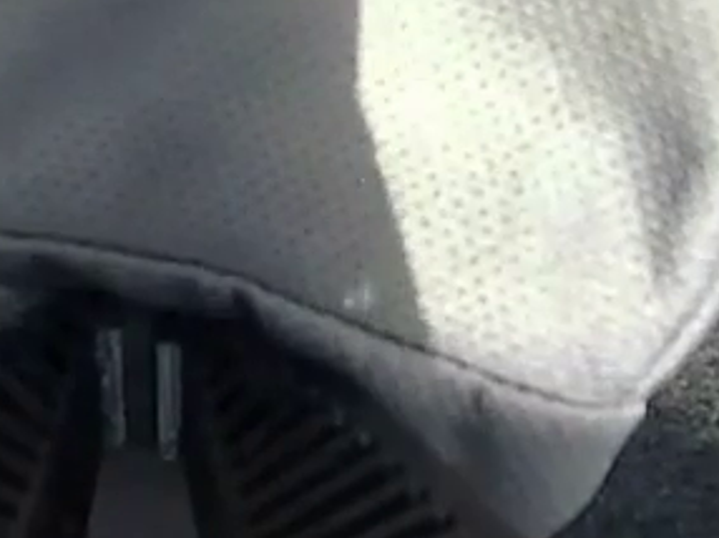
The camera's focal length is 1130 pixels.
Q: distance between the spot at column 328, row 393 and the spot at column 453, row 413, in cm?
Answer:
1.8 cm
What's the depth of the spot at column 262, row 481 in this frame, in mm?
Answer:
99 mm
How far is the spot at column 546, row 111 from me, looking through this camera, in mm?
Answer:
110 mm
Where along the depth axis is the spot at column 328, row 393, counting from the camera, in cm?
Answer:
10.9 cm
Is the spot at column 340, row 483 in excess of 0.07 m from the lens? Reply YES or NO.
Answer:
YES
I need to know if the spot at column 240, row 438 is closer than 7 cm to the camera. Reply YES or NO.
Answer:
NO
